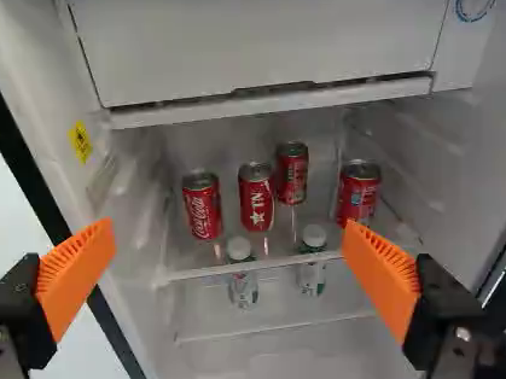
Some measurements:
Planning a pinch grasp on the red can at pixel x=254, y=178: how wide is it? About 0.052 meters
From this vantage point, how far off is the red can at pixel x=254, y=178? About 0.431 meters
Tell me how long the red can at pixel x=254, y=178 is, end to end. About 0.111 meters
how far away is the red can at pixel x=254, y=178 from the fridge at pixel x=146, y=30 About 0.254 meters
Of the bottle at pixel x=243, y=284 and the fridge, which one is farther from the camera? The bottle
